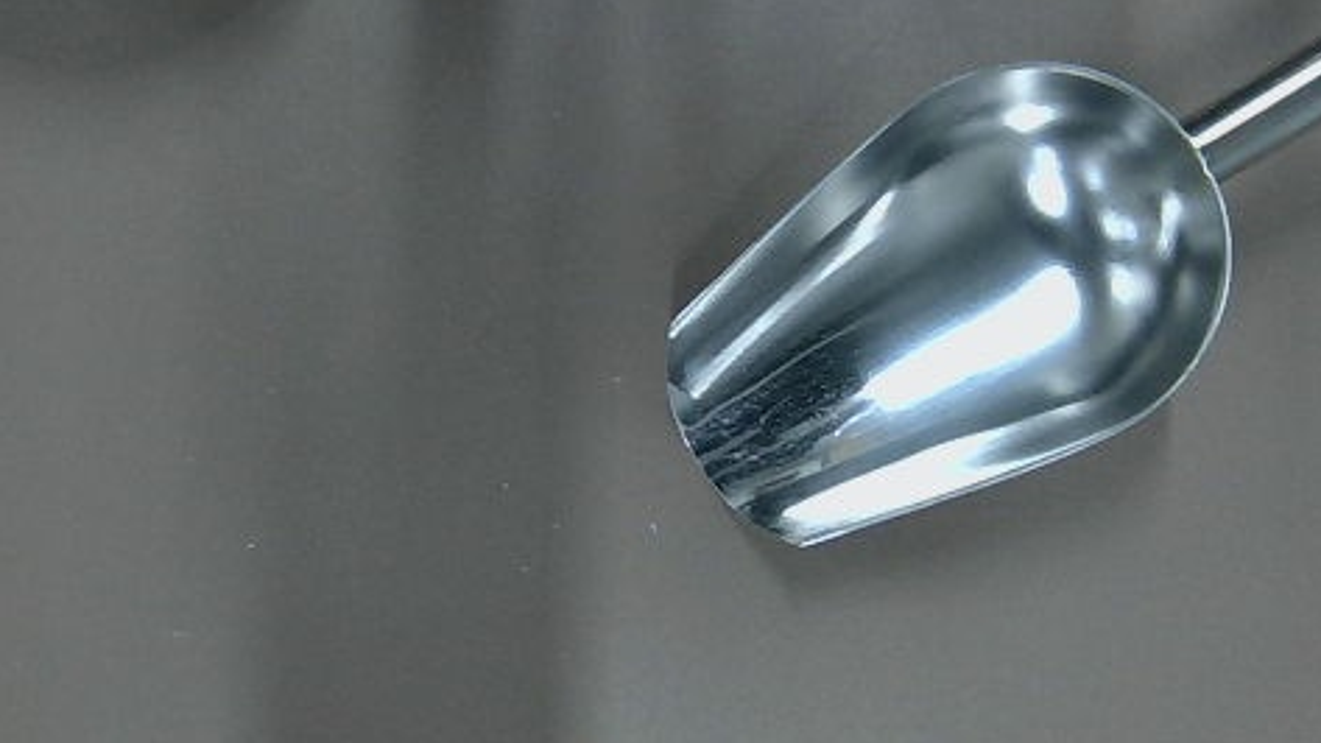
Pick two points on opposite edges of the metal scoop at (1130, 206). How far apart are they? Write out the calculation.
Actual span ≈ 8.0 cm
Edge pixels: (1030, 68), (1216, 323)
Span in pixels = √((1216 - 1030)² + (323 - 68)²) = 316 px
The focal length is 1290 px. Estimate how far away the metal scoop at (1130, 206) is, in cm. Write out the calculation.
Depth = focal length × actual span / span in pixels = 1290 × 8.0 / 316 = 32.7 cm
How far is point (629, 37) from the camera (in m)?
0.370
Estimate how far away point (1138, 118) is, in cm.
32.5
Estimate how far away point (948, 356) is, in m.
0.340
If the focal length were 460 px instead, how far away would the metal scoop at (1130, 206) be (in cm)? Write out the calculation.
Depth = focal length × actual span / span in pixels = 460 × 8.0 / 316 = 11.6 cm
